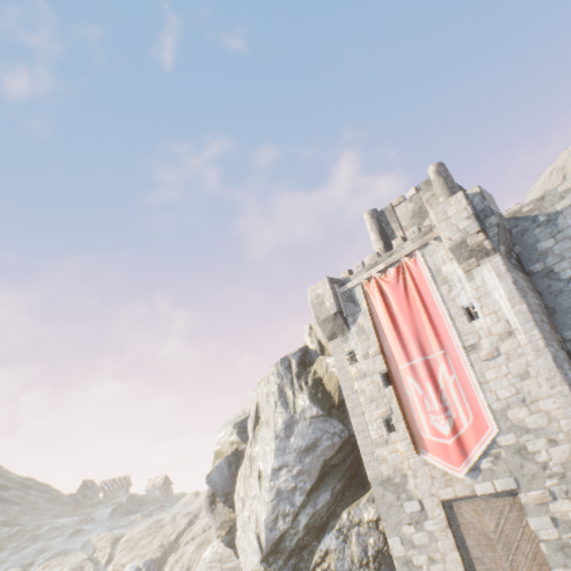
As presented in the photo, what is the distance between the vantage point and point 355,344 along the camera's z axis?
67.8 ft

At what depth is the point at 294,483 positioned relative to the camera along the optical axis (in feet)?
73.0

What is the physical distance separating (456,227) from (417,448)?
29.9 ft

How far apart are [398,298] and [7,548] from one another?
79211 mm

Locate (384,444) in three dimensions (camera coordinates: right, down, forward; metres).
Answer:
(4.35, 6.92, 18.88)

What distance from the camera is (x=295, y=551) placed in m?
21.6

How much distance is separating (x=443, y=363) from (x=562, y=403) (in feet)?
13.8

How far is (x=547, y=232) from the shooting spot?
714 inches

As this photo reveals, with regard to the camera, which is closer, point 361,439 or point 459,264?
point 459,264

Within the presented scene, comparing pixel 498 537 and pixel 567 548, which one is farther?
pixel 498 537

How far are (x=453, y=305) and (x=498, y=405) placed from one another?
13.4 ft

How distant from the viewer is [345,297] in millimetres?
21346

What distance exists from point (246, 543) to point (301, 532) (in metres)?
5.02

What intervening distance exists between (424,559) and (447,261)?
11.8 m

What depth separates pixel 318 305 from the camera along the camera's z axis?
22.0 metres

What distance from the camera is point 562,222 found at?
1779 centimetres

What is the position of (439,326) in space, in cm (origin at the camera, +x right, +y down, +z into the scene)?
(632, 170, 1774)

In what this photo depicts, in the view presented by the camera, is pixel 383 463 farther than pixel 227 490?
No

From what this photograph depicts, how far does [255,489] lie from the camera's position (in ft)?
80.9

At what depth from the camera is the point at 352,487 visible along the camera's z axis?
21817mm

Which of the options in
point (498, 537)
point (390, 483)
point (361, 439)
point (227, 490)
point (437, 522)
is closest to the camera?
point (498, 537)

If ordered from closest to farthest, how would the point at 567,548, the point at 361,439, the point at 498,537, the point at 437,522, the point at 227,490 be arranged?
the point at 567,548 → the point at 498,537 → the point at 437,522 → the point at 361,439 → the point at 227,490

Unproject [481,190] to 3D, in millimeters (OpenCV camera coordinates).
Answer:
(7914, -3841, 17382)
